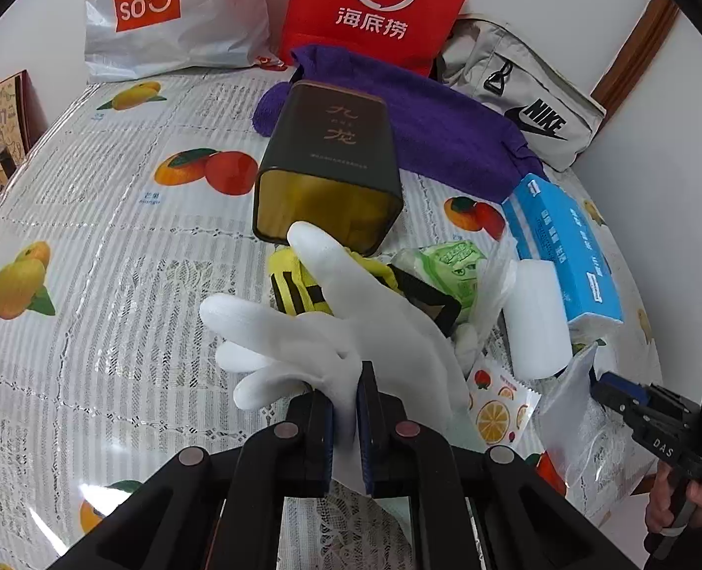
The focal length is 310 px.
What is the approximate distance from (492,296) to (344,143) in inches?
4.84

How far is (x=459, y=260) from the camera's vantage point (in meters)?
0.186

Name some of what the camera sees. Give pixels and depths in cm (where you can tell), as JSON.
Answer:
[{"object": "purple towel", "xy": [448, 136], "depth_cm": 33.9}, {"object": "white shopping bag", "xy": [174, 12]}, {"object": "yellow cloth", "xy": [298, 285], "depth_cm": 15.4}, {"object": "grey pouch", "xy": [522, 96], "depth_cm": 35.5}, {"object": "red bag", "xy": [378, 1]}]

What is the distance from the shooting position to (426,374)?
131 mm

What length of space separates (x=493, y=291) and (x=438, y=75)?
1.465 feet

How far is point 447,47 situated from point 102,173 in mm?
486

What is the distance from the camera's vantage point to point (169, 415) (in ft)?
0.401

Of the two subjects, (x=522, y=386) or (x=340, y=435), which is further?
(x=522, y=386)

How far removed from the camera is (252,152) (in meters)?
0.228

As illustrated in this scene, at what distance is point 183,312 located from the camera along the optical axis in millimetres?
151

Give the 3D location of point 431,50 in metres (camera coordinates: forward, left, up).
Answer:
(0.341, -0.120, 0.345)

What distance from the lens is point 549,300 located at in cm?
18.1

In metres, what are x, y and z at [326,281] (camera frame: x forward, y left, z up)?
(0.143, 0.011, 0.002)

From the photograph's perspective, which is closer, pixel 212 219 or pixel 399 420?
pixel 399 420

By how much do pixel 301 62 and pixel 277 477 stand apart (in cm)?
36.0

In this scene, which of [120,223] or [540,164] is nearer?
[120,223]

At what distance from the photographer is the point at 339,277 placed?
0.143 metres

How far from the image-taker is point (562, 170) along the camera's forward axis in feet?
1.542
